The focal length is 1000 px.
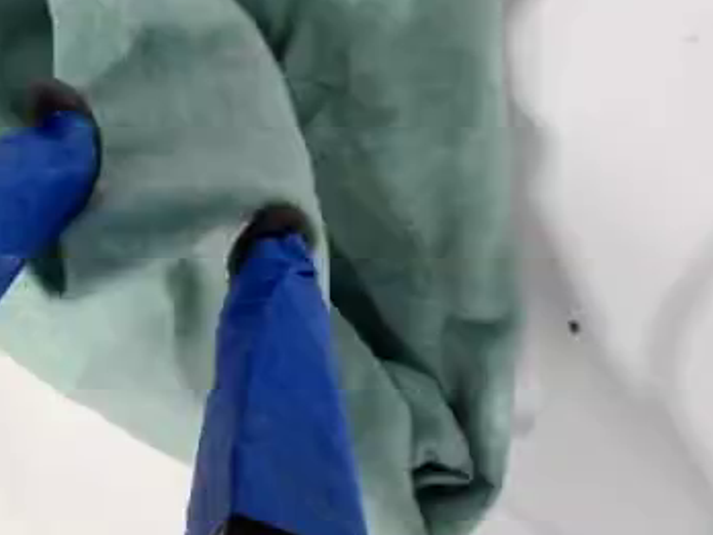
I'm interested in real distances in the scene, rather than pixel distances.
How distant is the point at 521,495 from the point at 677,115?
11.3 cm

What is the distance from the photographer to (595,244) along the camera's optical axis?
0.886ft

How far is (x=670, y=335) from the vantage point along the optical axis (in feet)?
0.877

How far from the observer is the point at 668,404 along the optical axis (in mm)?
272

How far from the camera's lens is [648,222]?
26.3 cm

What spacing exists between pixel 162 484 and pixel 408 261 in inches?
5.92

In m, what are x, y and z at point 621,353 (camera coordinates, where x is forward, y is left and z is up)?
(0.274, -0.069, -0.023)

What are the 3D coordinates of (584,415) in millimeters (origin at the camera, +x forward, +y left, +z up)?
(282, -61, -40)

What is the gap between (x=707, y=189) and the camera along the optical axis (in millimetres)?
256

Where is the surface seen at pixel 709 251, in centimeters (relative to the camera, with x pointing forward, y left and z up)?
(25.9, -8.5, 0.4)

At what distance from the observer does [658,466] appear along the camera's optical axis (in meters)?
0.277

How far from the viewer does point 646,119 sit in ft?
0.845

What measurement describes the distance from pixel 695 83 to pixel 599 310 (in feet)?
0.199

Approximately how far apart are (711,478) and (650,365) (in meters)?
0.033

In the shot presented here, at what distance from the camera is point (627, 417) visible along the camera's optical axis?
0.909ft

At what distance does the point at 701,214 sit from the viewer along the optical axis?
0.258m
